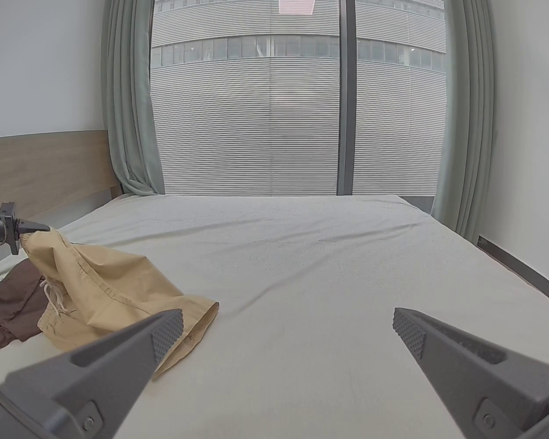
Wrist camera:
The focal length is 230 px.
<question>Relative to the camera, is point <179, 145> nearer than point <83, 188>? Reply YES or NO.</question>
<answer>NO</answer>
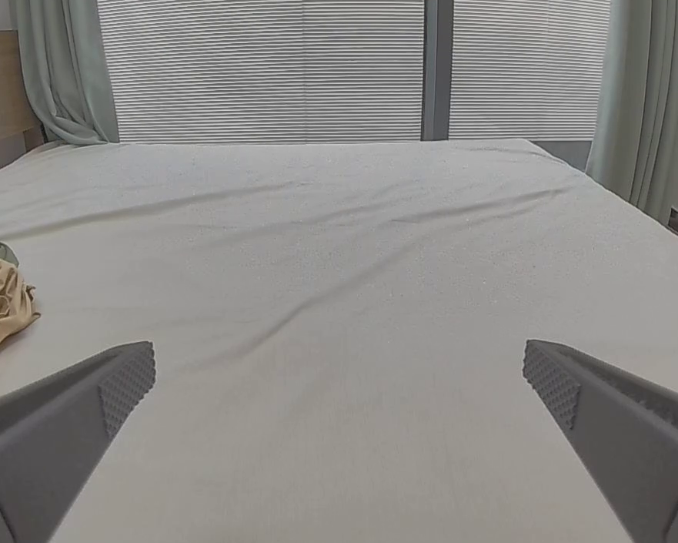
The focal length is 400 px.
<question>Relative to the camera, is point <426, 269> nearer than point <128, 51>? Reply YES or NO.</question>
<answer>YES</answer>
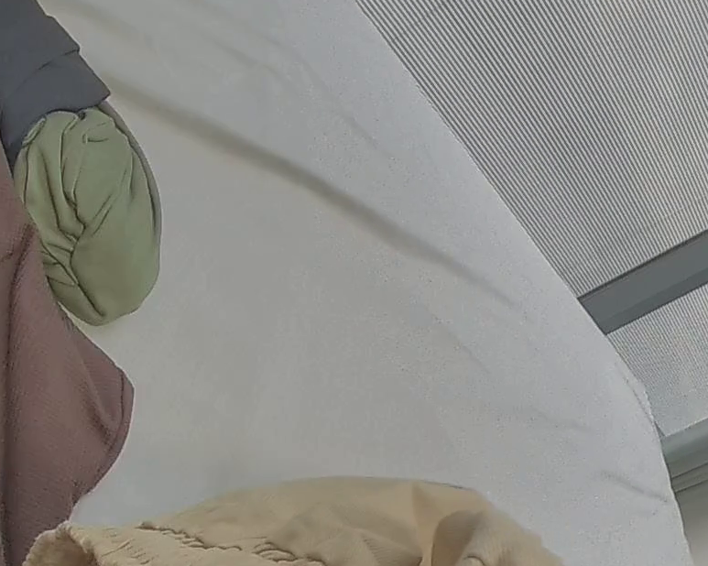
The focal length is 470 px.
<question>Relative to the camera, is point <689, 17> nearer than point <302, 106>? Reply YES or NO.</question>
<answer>NO</answer>
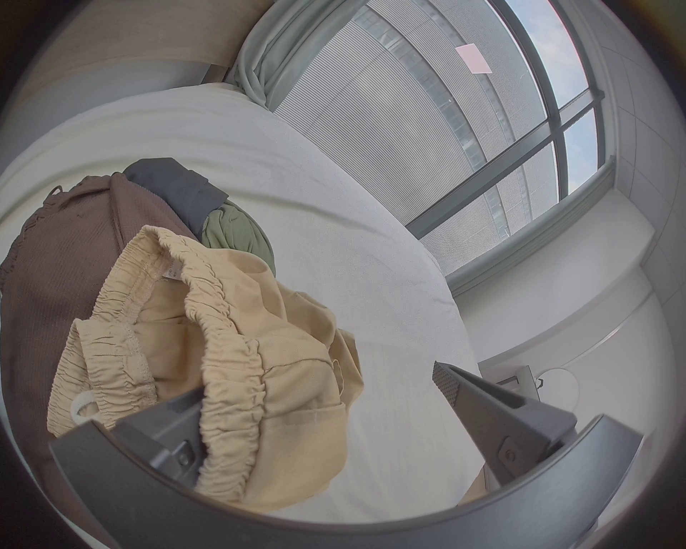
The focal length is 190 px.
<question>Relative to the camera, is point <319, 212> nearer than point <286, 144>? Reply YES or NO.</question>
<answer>YES</answer>
